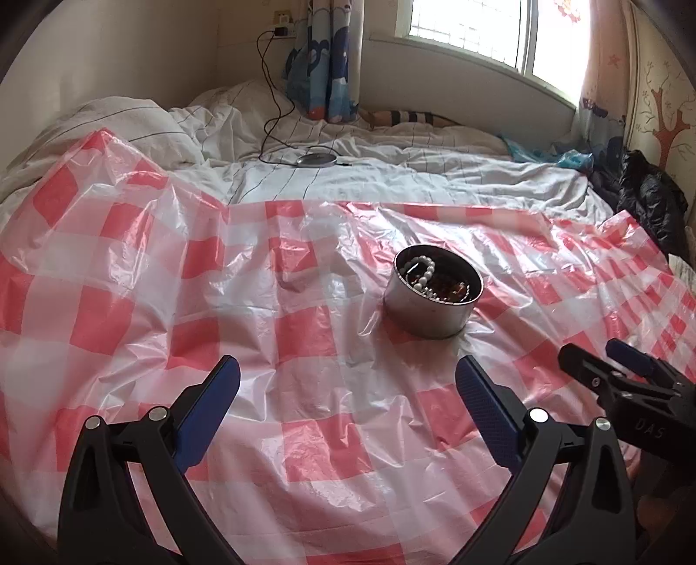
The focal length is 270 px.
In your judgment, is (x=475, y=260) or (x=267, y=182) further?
(x=267, y=182)

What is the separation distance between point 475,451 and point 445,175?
692 millimetres

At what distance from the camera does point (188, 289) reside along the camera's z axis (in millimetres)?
250

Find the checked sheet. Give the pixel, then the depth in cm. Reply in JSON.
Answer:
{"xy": [304, 330], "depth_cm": 24.7}

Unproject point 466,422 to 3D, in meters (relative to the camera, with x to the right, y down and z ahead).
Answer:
(0.098, 0.114, 0.181)

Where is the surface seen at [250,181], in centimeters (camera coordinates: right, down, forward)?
(-19.4, -20.8, 49.6)

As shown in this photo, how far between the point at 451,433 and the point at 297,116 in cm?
90.7

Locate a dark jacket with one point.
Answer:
(653,204)

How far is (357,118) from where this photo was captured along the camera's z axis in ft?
2.808

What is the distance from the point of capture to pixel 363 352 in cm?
23.0

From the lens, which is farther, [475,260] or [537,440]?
[475,260]

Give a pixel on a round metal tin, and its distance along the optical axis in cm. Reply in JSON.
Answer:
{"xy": [429, 319], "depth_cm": 24.0}

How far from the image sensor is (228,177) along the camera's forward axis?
531mm

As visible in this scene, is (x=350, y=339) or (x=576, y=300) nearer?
(x=350, y=339)

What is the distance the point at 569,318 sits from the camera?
26.4 centimetres

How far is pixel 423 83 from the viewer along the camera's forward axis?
850 mm

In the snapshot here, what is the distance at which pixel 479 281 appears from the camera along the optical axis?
10.06 inches

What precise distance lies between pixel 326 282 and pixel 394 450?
0.180 meters

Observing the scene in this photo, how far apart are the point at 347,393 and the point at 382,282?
14.1 centimetres

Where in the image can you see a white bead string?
[424,271]

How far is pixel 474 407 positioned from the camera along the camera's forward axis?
8.8cm
